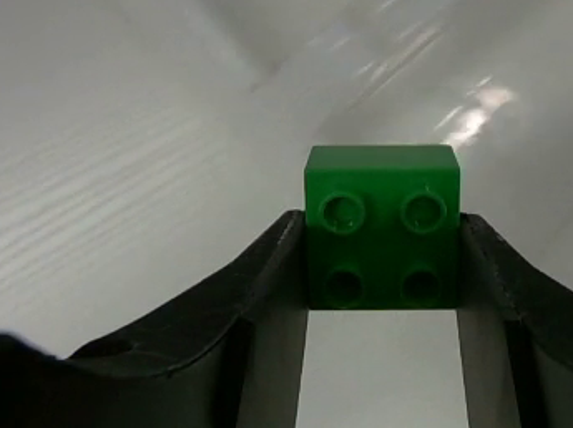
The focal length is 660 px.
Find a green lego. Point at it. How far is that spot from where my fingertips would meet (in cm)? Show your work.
Where the fingertips would meet: at (381, 228), depth: about 14.9 cm
Green lego: at (381, 201), depth: about 13.2 cm
Forward = object depth - fingertip depth = 13.2 - 14.9 = -1.7 cm
Right of the fingertips: about 0.0 cm
Down from the fingertips: about -0.8 cm
Total distance = sqrt(forward^2 + right^2 + down^2) = sqrt((-1.7)^2 + 0.0^2 + (-0.8)^2) = 1.9 cm
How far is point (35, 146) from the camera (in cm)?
26.5
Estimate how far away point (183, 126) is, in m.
0.268
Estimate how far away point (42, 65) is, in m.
0.266
